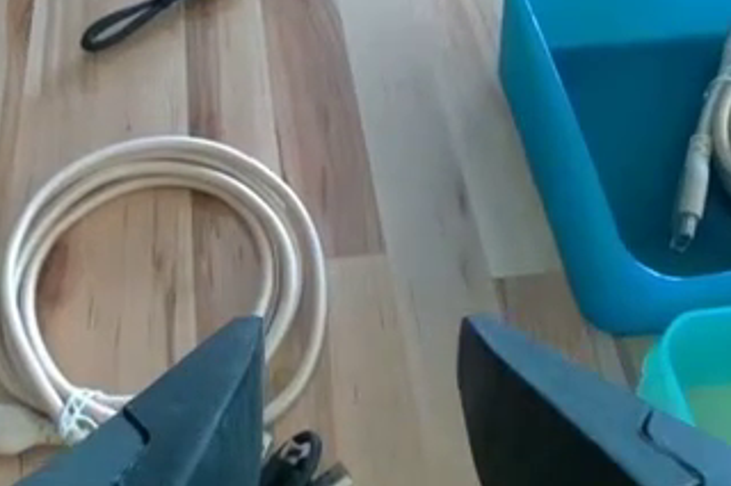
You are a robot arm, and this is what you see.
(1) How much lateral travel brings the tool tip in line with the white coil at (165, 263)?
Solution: For the white coil at (165, 263): 74mm left.
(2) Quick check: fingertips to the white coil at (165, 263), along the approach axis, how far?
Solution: About 215mm.
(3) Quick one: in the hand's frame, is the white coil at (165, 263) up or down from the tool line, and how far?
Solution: You'd move 84mm down.
